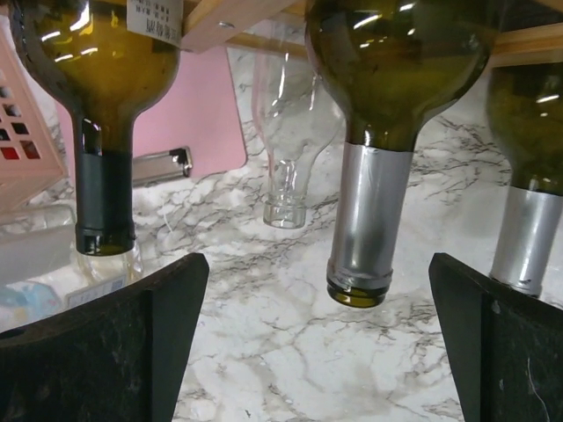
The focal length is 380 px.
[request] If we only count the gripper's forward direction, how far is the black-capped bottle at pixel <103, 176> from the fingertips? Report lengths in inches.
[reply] Estimated 2.5 in.
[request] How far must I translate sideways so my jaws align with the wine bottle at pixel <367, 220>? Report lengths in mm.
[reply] Estimate: 19 mm to the right.
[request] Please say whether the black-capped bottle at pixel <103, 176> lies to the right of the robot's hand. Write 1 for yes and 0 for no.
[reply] 0
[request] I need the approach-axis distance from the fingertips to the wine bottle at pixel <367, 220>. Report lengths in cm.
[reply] 1.6 cm along the approach axis.
